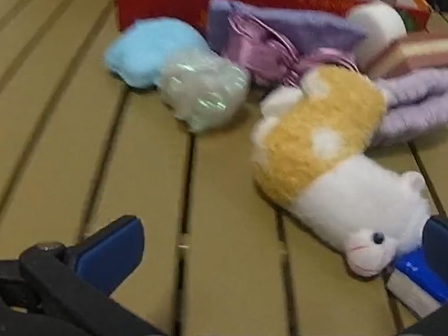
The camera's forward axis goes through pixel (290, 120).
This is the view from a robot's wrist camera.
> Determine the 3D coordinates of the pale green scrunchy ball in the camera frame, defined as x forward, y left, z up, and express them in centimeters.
[29.2, 5.5, 1.7]
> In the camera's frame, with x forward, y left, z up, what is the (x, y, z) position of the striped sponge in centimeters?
[34.4, -11.2, 4.6]
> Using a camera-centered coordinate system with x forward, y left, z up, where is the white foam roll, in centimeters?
[37.9, -8.2, 8.0]
